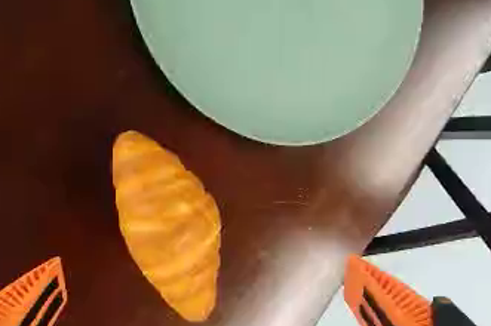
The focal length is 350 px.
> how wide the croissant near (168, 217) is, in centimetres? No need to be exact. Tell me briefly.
To fit around the croissant near (168, 217), the fingers should spread 6 centimetres.
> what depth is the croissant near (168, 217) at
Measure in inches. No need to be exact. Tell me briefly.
Relative to the camera, the croissant near (168, 217) sits at a depth of 9 inches.
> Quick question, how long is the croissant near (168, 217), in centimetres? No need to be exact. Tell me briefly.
Judging from the image, the croissant near (168, 217) is about 14 centimetres long.
